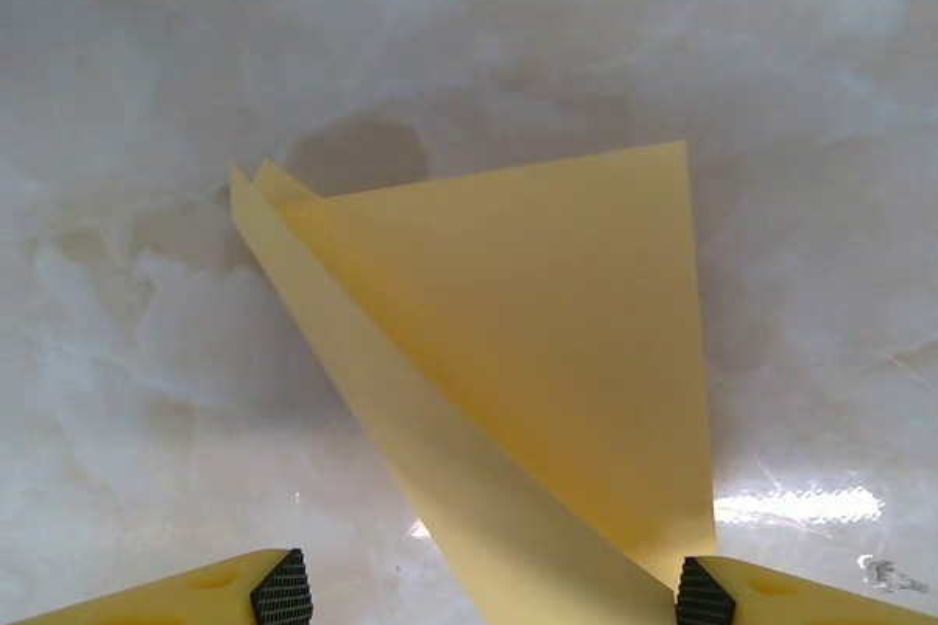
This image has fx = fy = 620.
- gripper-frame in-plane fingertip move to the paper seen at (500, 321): right by 1 mm / up by 28 mm
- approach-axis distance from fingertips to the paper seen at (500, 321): 36 mm
